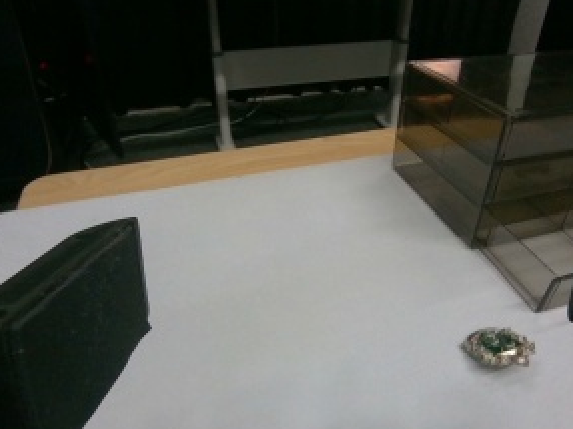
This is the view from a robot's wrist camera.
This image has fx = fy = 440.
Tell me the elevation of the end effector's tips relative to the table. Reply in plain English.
The fingertips are 13.6 cm off the table.
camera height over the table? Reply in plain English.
The lens's height over the table is 20.7 cm.
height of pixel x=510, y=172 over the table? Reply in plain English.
Pixel x=510, y=172 is 6.5 cm above the table.
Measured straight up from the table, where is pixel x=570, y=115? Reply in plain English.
Relative to the table, the height of pixel x=570, y=115 is 10.2 cm.
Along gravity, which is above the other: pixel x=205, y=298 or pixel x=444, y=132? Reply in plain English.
The one that's higher is pixel x=444, y=132.
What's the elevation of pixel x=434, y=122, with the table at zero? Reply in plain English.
Measured up from the table, pixel x=434, y=122 is at 7.5 cm.
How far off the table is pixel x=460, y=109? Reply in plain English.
Relative to the table, the height of pixel x=460, y=109 is 9.5 cm.
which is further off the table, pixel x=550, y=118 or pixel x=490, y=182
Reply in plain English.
Of pixel x=550, y=118 and pixel x=490, y=182, pixel x=550, y=118 is higher.
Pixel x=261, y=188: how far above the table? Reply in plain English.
Relative to the table, the height of pixel x=261, y=188 is 0.0 cm.
